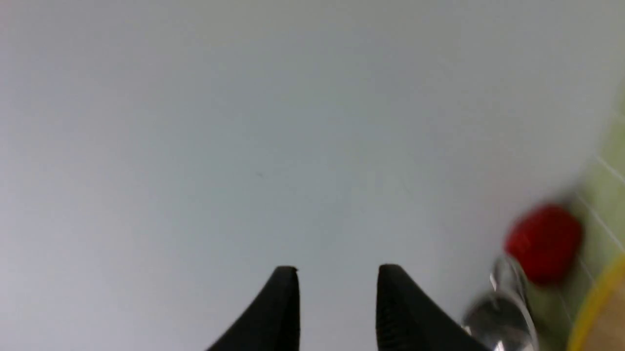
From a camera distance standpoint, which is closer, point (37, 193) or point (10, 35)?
point (10, 35)

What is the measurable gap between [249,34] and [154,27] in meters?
0.07

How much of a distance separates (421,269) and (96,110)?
305 millimetres

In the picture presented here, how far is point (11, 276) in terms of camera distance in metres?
0.39

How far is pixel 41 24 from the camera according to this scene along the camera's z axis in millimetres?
319

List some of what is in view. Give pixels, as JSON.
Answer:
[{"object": "red pepper", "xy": [545, 242]}]

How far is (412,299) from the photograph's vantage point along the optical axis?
0.10m

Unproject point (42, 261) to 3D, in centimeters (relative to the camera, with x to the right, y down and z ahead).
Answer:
(-24.5, 6.9, 39.0)

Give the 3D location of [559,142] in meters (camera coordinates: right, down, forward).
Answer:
(0.196, -0.034, 0.368)

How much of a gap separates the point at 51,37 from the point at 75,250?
17.8 centimetres

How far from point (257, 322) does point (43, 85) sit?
1.087 feet

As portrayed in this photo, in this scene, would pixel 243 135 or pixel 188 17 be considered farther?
pixel 243 135

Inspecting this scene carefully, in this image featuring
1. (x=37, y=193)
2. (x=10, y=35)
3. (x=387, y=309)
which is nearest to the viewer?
(x=387, y=309)

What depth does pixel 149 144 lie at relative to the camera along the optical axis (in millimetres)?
355

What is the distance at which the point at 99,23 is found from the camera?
320 millimetres

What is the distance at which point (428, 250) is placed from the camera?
0.40 meters

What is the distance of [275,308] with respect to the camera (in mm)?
92

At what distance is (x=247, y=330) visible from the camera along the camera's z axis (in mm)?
84
